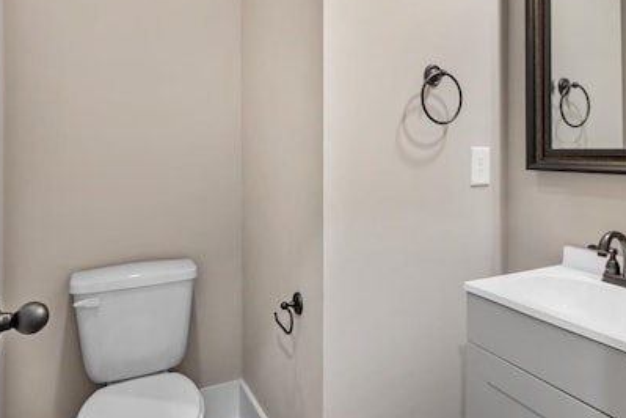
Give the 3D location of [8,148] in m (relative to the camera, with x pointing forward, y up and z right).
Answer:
(1.84, 0.23, -1.10)

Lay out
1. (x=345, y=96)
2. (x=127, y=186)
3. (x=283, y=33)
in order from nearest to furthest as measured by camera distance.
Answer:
(x=345, y=96) < (x=283, y=33) < (x=127, y=186)

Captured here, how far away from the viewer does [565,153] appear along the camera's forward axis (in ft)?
4.76

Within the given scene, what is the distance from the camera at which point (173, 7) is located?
2.00 metres

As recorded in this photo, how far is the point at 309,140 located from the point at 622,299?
97 centimetres

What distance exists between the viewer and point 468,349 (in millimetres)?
1347

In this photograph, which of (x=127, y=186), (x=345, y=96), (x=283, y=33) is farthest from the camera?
(x=127, y=186)

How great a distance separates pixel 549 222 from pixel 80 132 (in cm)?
178

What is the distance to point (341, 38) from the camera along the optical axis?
135 centimetres

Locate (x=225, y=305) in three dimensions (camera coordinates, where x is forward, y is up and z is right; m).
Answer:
(2.24, -0.42, -0.38)

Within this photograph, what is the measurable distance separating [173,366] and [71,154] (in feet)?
3.06

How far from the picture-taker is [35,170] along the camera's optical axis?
6.19ft

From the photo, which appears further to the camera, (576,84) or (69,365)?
(69,365)

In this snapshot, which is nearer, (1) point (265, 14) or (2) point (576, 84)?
(2) point (576, 84)

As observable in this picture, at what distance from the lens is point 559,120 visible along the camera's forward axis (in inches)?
57.6

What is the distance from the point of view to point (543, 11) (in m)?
1.45

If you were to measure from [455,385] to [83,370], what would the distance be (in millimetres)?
1430

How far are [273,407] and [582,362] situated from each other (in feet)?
3.97

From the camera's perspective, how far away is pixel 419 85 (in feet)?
4.88

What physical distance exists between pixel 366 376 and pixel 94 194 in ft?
4.15

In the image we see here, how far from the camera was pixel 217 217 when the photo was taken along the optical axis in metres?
2.18

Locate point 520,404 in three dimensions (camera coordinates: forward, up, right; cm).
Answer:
(118, -48, 51)

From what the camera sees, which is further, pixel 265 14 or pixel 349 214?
pixel 265 14
